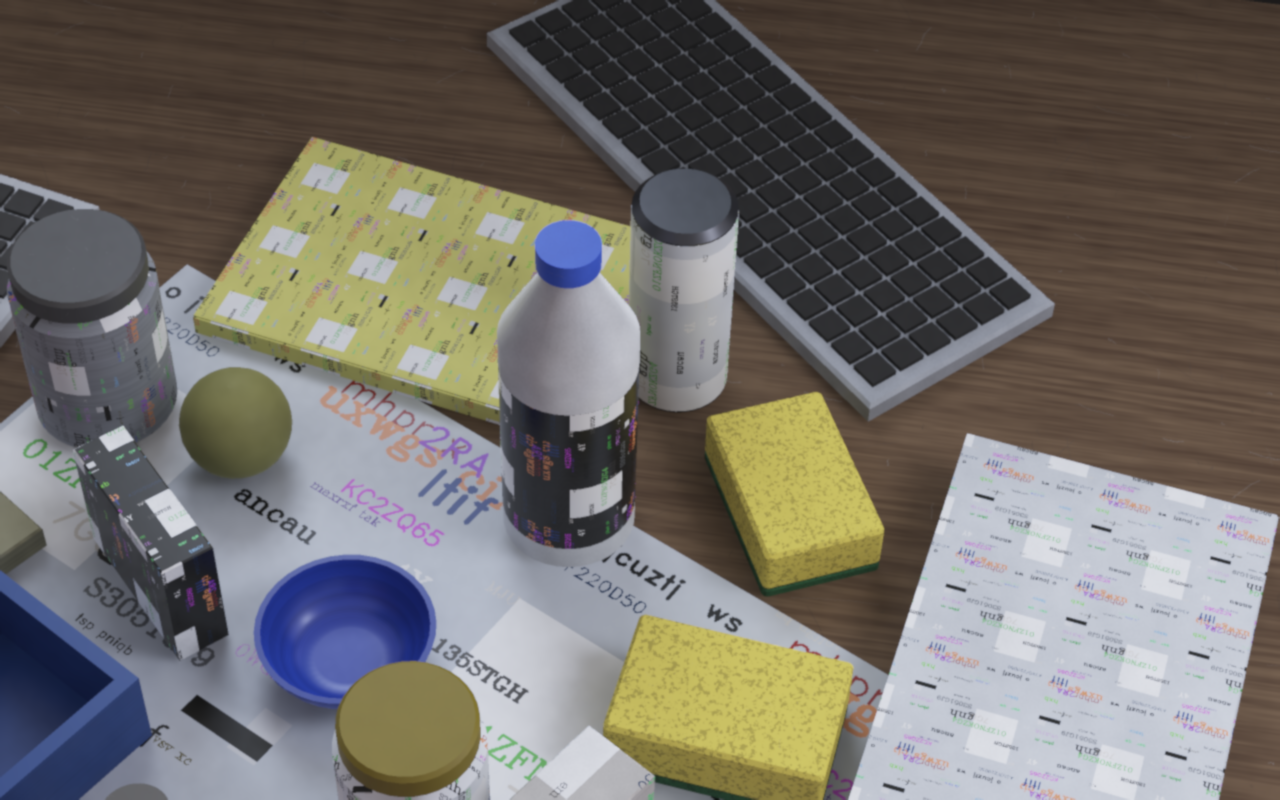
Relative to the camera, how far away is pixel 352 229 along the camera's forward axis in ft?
4.52

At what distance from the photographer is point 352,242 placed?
4.502 feet

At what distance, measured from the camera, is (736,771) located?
3.743ft

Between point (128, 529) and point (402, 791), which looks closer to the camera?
point (402, 791)

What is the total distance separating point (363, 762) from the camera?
1.05 meters

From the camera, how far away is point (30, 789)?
3.666ft

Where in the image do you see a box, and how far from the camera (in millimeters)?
[152,542], 1163 millimeters

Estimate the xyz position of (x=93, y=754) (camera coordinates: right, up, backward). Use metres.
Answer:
(-0.250, -0.162, -1.145)

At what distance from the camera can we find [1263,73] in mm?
1498

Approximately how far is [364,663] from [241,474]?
0.407ft

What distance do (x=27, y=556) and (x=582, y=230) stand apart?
0.34m

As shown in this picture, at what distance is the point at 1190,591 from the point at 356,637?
0.40m

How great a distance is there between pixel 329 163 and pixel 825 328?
300 mm

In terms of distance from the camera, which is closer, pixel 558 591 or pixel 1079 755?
pixel 1079 755

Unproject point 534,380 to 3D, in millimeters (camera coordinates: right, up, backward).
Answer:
(-48, 9, -1145)

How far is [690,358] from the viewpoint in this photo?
1280 mm

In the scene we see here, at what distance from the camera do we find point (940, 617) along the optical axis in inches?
46.89

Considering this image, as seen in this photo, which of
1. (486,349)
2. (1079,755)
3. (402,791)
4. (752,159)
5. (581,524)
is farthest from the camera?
(752,159)

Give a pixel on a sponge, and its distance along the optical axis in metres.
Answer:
(793, 494), 1.240 metres
